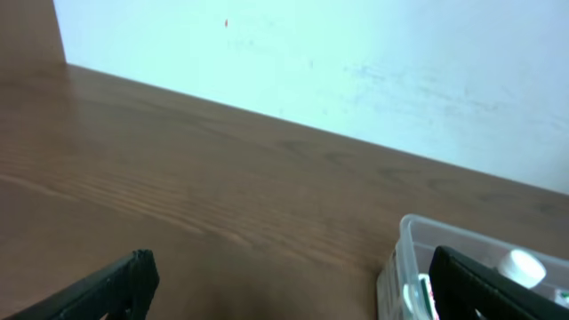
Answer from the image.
What's the fingertip-to-target distance if the target is the white cap?
[a] 2.9 centimeters
[b] 13.0 centimeters
[c] 27.4 centimeters
[d] 6.2 centimeters
c
